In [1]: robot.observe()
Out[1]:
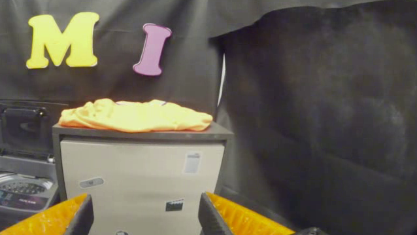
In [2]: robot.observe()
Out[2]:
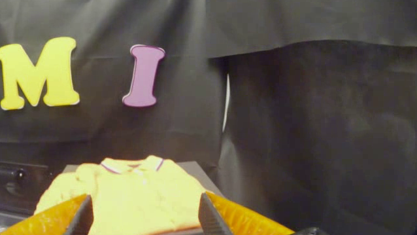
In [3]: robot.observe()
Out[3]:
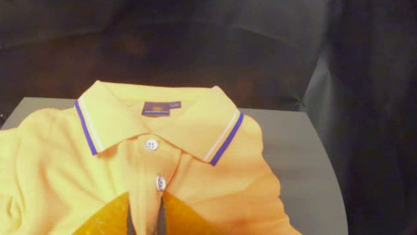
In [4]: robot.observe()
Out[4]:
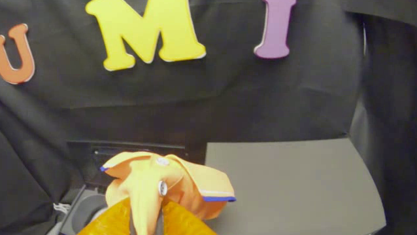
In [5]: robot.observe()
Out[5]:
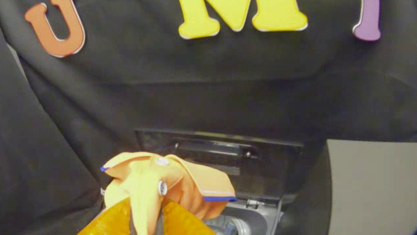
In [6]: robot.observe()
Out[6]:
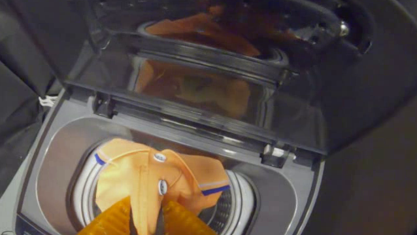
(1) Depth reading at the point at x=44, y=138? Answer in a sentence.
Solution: The estimated depth of the point at x=44, y=138 from the camera is 20.8 centimeters.
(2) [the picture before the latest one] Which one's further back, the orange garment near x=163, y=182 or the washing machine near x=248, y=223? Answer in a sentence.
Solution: Depth comparison of the orange garment near x=163, y=182 and the washing machine near x=248, y=223: the farther is the washing machine.
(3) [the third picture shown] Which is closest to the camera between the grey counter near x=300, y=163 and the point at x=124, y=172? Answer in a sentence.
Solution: Between the grey counter near x=300, y=163 and the point at x=124, y=172, the one that comes first in depth is the point at x=124, y=172.
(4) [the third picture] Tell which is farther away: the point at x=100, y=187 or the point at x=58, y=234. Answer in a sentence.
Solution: Of the two, the point at x=100, y=187 and the point at x=58, y=234, the farther is the point at x=100, y=187.
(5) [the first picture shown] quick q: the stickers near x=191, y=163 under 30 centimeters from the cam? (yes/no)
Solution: no
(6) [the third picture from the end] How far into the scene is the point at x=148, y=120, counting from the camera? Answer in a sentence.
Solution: The depth of the point at x=148, y=120 is 80.7 centimeters.
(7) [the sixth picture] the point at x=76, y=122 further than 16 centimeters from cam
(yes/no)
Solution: yes
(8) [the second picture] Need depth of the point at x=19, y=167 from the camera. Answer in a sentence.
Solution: The point at x=19, y=167 has a depth from the camera of 40.2 centimeters.
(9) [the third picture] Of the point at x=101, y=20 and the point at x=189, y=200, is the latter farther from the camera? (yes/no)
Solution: no
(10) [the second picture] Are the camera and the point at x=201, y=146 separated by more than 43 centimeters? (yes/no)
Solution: yes
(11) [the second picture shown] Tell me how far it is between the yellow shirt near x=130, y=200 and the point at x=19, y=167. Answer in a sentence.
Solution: In the real scene, the yellow shirt near x=130, y=200 and the point at x=19, y=167 are separated by 39.0 centimeters, point to point.
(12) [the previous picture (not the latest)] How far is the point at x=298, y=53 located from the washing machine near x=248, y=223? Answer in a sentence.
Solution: A straight line from the point at x=298, y=53 to the washing machine near x=248, y=223 would be 53.8 centimeters long.
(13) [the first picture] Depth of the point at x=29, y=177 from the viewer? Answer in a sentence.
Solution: The image puts the point at x=29, y=177 at a depth of 52.6 centimeters.
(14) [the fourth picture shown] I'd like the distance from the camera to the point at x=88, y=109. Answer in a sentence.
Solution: By my estimate, the point at x=88, y=109 is 77.1 centimeters from the camera.
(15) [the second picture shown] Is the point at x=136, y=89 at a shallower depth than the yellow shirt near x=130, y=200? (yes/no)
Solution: no
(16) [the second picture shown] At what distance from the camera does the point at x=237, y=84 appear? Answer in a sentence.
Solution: The point at x=237, y=84 has a depth from the camera of 83.4 centimeters.
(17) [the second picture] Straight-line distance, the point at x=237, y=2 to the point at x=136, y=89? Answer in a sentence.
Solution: The actual distance between the point at x=237, y=2 and the point at x=136, y=89 is close to 55.8 centimeters.
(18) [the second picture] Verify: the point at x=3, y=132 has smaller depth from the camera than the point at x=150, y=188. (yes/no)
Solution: no
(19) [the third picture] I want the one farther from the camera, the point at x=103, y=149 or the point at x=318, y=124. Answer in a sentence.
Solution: Of the pair the point at x=103, y=149 and the point at x=318, y=124, the one farther out is the point at x=318, y=124.
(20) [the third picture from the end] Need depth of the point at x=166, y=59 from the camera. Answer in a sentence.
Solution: From the lens, the point at x=166, y=59 is about 66.7 centimeters away.
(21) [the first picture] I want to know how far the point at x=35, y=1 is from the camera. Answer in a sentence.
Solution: Measured from the camera, the point at x=35, y=1 is 61.8 centimeters away.
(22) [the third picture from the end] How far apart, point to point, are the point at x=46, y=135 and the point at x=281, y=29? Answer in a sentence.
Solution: The real-world distance between the point at x=46, y=135 and the point at x=281, y=29 is approximately 116.6 centimeters.
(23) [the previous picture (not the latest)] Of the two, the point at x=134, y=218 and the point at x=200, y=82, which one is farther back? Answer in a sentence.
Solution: Depth comparison of the point at x=134, y=218 and the point at x=200, y=82: the farther is the point at x=200, y=82.
